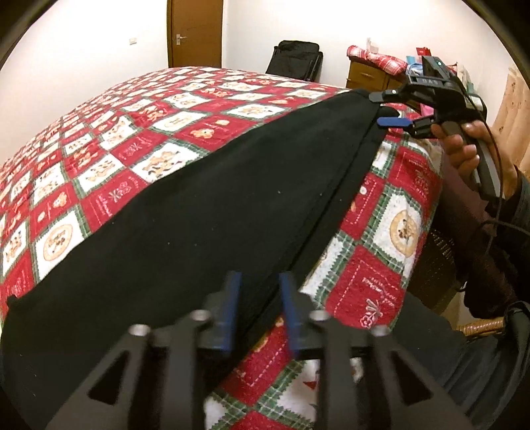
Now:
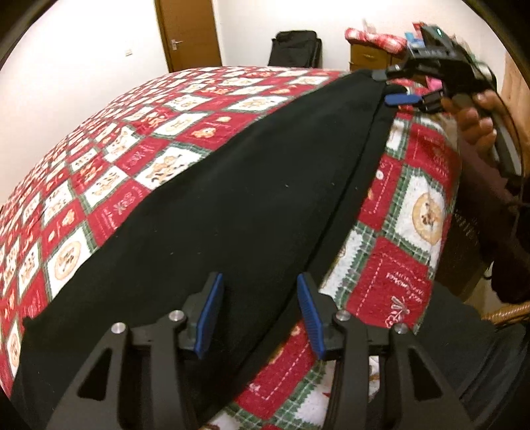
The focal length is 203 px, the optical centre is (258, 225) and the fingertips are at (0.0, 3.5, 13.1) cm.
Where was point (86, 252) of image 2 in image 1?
[79, 235]
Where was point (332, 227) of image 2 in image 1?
[316, 233]
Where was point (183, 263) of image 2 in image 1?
[180, 254]
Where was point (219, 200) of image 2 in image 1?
[216, 200]
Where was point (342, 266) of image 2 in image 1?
[323, 268]
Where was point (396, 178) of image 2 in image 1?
[378, 194]
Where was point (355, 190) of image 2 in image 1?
[339, 202]
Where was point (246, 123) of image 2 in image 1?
[244, 129]
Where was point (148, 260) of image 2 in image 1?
[145, 248]
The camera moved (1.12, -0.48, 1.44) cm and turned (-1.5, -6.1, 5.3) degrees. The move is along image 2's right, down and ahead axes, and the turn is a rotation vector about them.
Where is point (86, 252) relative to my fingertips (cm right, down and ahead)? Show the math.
Same point in image 1: (79, 235)
Lens distortion: significant, but it mostly cancels in the depth
Without the rotation = (79, 235) rotated by (1.5, 6.1, -5.3) degrees = (116, 243)
Shift in x = 116 − 86 = 30 px
Pixels from centre = 116 − 258 = -142 px
Depth = (focal length × move right − pixels from centre × move ahead) ÷ shift = (203 × 1.12 − (-142) × 1.44) ÷ 30 = (227.36 − (-204.48)) ÷ 30 = 431.84 ÷ 30 = 14.4 cm
Right of the camera ≈ -16.8 cm
Down from the camera ≈ 2.6 cm
Offset = (right, down, depth) − fingertips = (-16.8, 2.6, 14.4) − (0.0, 3.5, 13.1) = (-16.8, -0.9, 1.3) cm
Between the fingers? no
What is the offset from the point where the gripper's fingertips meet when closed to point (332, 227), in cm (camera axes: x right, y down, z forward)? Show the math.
Same point in image 1: (316, 233)
Lens distortion: small
Without the rotation = (316, 233) rotated by (1.5, 6.1, -5.3) degrees = (340, 221)
Shift in x = 340 − 332 = 8 px, too small to triangulate
Depth by eye ≈ 14.7 cm
Right of the camera ≈ 5.6 cm
Down from the camera ≈ 0.1 cm
Offset = (right, down, depth) − fingertips = (5.6, 0.1, 14.7) − (0.0, 3.5, 13.1) = (5.6, -3.4, 1.6) cm
Between the fingers? no
